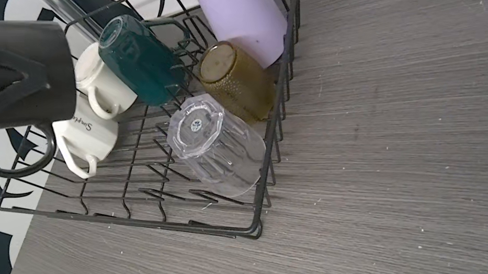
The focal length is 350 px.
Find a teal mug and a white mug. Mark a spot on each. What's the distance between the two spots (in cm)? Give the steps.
Teal mug: at (136, 55), depth ~ 46.7 cm
White mug: at (98, 81), depth ~ 53.8 cm
Offset in the image plane ~ 7.5 cm
Depth offset = 53.8 - 46.7 = 7.1 cm
Straight-line distance = sqrt(offset in the image plane**2 + depth offset**2) = sqrt(7.5**2 + 7.1**2) = 10.3 cm
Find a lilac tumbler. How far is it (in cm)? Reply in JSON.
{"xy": [244, 16], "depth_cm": 39.4}
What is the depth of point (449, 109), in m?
0.330
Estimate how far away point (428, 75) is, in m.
0.353
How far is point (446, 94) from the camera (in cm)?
33.6
